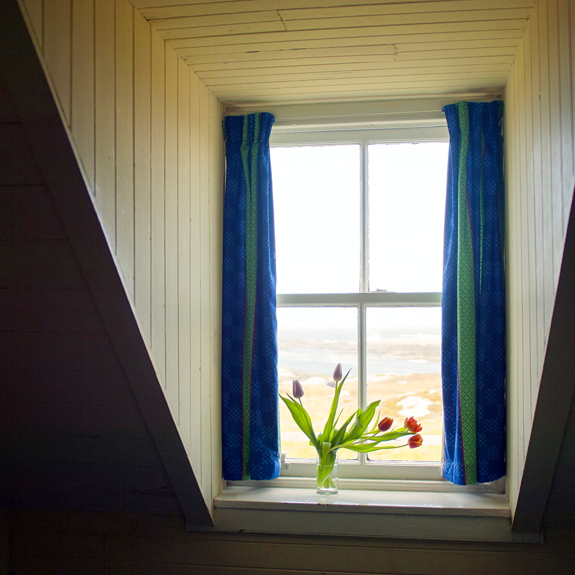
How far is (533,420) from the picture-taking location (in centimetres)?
156

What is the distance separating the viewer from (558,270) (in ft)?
4.10

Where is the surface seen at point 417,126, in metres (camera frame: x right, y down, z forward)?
(0.52, -0.65, 2.15)

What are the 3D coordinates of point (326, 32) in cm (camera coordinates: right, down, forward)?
(11, -72, 152)

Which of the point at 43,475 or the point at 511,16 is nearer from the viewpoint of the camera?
the point at 511,16

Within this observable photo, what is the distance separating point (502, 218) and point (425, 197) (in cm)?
32

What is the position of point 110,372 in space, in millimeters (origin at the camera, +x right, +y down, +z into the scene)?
(-492, 236, 1489)

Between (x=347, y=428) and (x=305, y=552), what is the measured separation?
483 millimetres

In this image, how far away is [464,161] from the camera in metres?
1.99

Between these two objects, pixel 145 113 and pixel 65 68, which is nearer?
pixel 65 68

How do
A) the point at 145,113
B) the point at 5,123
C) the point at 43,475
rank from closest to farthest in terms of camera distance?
the point at 5,123, the point at 145,113, the point at 43,475

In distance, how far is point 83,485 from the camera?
1.96 metres

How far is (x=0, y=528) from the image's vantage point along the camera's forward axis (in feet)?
7.00

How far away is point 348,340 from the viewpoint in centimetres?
218

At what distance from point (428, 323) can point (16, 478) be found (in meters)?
1.67

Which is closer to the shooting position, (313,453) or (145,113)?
(145,113)

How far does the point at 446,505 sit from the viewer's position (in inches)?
75.7

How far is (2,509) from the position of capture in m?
2.15

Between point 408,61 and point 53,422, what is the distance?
1.63m

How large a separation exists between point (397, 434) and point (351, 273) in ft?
2.14

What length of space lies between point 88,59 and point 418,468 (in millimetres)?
1830

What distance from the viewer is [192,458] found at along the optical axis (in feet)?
5.84

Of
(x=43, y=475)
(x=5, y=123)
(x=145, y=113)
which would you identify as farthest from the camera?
(x=43, y=475)
